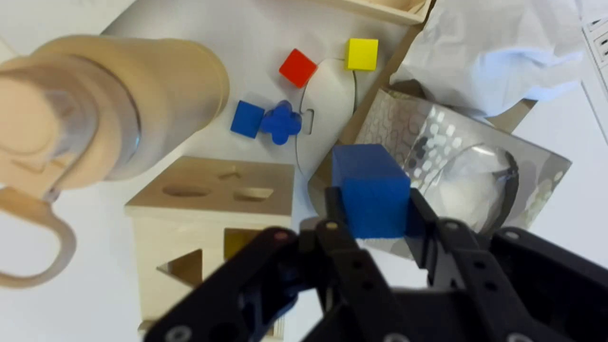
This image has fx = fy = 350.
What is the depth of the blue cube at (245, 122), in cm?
38.2
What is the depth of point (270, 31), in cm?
36.9
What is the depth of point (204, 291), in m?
0.093
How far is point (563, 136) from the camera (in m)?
0.420
